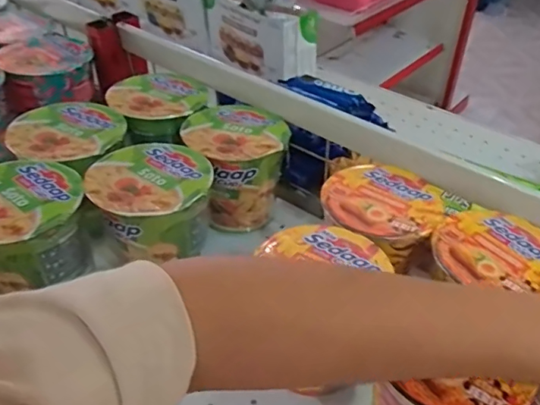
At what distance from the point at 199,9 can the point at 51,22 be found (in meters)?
0.216

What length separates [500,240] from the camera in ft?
1.336

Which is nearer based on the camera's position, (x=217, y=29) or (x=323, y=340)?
(x=323, y=340)

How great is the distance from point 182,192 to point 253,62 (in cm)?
42.4

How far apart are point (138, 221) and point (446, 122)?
1.689 ft

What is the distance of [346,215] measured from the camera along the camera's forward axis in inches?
17.01

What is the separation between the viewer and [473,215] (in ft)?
1.411

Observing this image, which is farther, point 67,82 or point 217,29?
point 217,29

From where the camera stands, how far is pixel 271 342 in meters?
0.260

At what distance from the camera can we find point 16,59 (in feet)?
2.098

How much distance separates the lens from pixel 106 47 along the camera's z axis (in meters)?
0.653

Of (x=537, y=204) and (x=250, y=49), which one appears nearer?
(x=537, y=204)

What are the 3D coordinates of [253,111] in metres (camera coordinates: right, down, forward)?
(-0.016, -0.099, 0.574)

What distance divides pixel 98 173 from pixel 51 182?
1.50 inches

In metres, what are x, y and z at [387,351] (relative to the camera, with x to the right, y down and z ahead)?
(0.064, 0.081, 0.265)

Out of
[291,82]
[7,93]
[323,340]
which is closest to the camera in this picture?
[323,340]

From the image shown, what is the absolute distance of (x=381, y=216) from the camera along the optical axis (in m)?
0.430

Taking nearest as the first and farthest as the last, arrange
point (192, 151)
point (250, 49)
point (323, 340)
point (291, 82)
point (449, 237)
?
1. point (323, 340)
2. point (449, 237)
3. point (192, 151)
4. point (291, 82)
5. point (250, 49)

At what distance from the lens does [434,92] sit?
2.550 meters

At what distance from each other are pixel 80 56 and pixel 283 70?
28.5cm

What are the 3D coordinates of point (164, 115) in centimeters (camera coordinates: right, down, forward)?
(-10.8, -9.0, 55.6)

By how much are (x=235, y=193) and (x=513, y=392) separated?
0.324m

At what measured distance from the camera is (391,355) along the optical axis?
26.6cm
